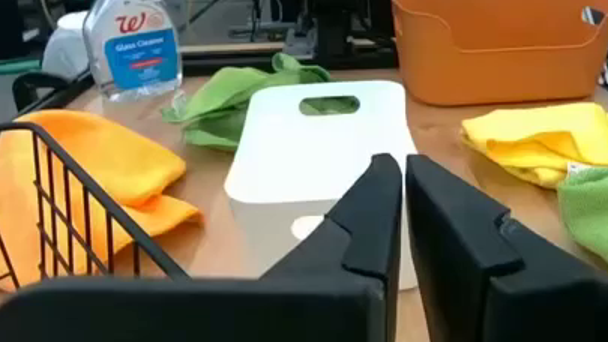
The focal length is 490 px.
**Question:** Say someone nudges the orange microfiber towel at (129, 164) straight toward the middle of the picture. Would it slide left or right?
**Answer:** right

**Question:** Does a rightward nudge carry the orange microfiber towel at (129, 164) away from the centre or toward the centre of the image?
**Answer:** toward the centre

